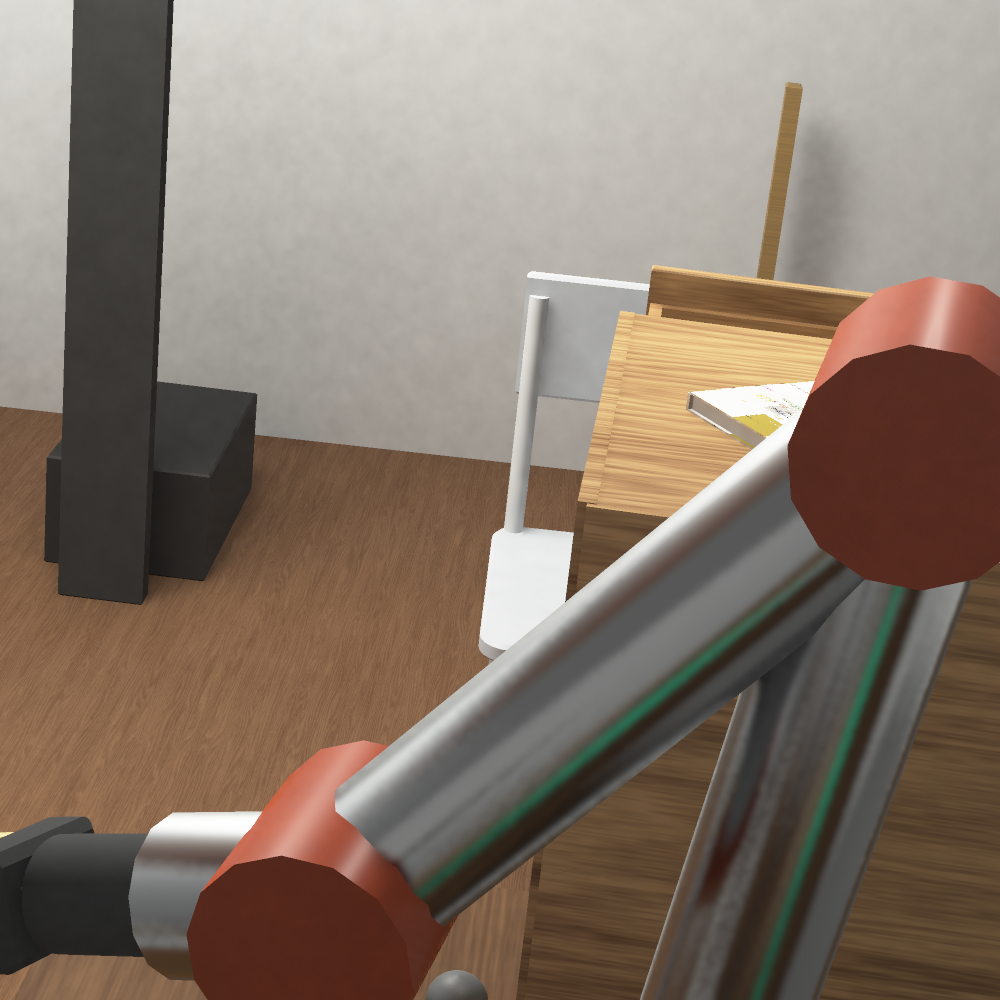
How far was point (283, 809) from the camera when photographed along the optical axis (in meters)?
0.73

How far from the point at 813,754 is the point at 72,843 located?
11.12 inches

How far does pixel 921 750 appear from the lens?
0.95 metres

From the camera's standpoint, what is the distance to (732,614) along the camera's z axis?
0.68 m

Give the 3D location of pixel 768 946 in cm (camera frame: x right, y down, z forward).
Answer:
(9.4, 15.6, 74.0)

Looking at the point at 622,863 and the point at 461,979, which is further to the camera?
the point at 461,979

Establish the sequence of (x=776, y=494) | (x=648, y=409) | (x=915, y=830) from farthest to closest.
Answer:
(x=648, y=409) > (x=915, y=830) > (x=776, y=494)

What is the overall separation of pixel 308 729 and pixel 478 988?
6.760ft

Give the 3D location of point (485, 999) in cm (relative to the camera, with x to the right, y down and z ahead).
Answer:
(-1.0, 33.6, 142.8)

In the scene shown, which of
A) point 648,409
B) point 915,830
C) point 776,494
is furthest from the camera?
point 648,409

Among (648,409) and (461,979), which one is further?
(461,979)

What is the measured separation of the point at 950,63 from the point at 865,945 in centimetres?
360.2

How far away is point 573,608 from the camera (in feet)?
2.33

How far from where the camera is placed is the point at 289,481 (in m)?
4.46

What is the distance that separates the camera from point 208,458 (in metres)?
3.95

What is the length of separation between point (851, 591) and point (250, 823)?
229 millimetres

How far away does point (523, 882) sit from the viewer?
309.8 cm

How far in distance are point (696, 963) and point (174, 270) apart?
12.963ft

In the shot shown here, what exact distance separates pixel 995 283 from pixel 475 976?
3339 millimetres

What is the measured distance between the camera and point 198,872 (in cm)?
74.5

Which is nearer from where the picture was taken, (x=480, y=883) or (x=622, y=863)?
(x=480, y=883)

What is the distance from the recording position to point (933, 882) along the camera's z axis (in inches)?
38.42

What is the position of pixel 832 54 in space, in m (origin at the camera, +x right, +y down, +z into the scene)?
(0.681, -0.912, 4.343)
